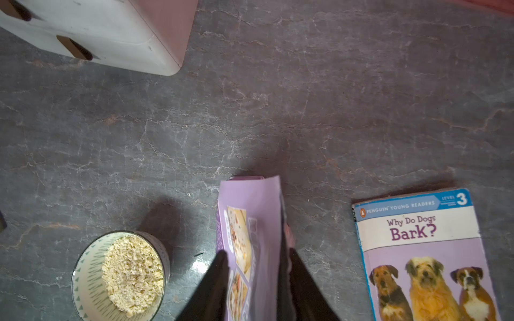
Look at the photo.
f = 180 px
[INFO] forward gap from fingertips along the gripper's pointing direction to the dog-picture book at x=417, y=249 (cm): 11
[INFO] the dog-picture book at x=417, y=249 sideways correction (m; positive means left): -0.23
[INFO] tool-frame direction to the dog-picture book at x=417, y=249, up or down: down
